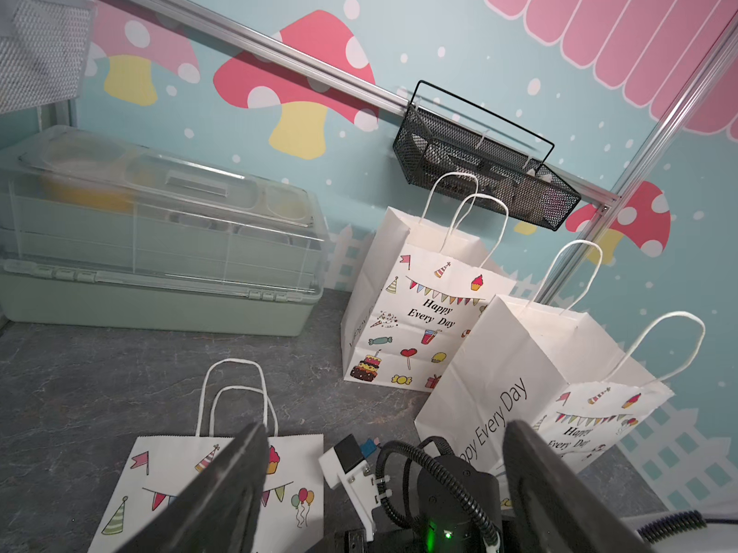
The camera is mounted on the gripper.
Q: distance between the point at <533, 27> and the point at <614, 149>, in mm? I'd say 398 mm.
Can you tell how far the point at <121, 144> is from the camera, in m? That's 0.491 m.
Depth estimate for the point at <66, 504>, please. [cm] Roughly 33.1 cm.
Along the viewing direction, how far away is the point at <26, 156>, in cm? Estimated at 39.0 cm.
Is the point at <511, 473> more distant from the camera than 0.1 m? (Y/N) N.
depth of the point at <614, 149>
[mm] That's 778 mm.
